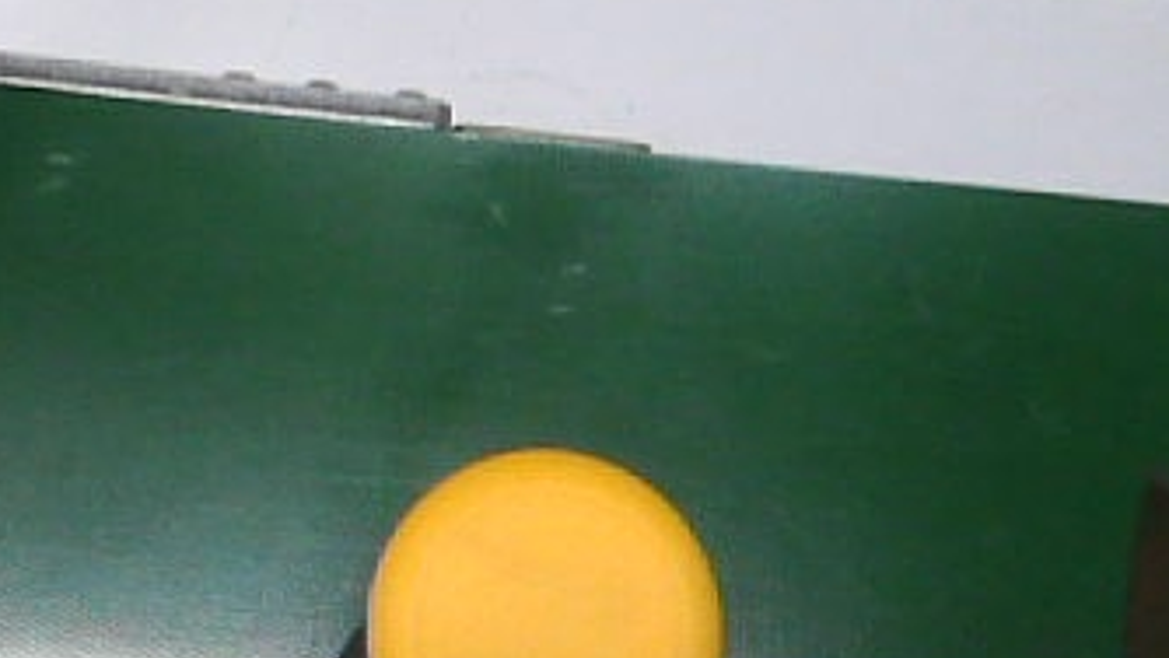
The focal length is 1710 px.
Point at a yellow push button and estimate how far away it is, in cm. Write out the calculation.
Position in the image: (544, 607)
Edges: (369, 635), (722, 635)
Size in pixels = 722 − 369 = 353 px
Real size ≈ 3.4 cm
Depth = focal length × real size / size in pixels = 1710 × 3.4 / 353 = 16.5 cm
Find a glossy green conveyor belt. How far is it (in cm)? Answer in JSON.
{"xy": [215, 330], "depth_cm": 26.0}
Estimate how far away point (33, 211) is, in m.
0.26
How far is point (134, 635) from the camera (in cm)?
24.7
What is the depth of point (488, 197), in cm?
27.0
